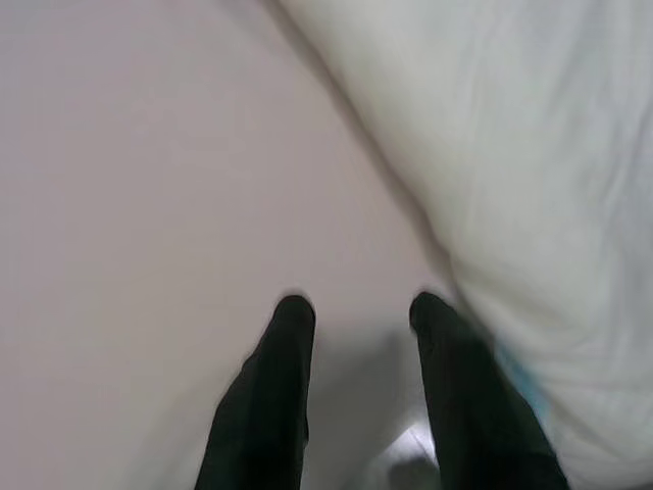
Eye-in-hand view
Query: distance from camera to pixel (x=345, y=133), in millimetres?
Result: 250 millimetres
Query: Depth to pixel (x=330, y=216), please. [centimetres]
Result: 23.2 centimetres
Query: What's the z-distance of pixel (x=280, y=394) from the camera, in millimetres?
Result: 71 millimetres
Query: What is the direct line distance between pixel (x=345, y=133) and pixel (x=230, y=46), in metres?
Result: 0.113 metres
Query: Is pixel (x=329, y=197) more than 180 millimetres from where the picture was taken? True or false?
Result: True
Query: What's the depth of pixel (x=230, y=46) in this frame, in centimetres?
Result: 28.9 centimetres
